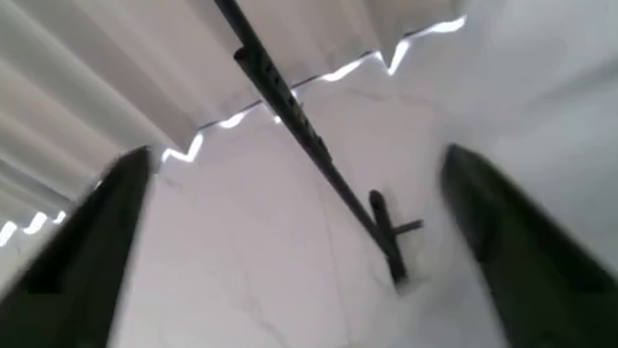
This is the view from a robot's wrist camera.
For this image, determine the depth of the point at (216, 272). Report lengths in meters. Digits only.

1.22

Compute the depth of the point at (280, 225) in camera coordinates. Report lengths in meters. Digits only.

1.23

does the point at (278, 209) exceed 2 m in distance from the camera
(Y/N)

N

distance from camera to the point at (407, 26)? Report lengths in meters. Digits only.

1.36

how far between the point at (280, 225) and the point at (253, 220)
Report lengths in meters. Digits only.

0.09

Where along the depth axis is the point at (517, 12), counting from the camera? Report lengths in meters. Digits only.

1.31

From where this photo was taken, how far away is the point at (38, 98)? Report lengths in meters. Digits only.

1.21

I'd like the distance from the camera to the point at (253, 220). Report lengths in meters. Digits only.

1.27

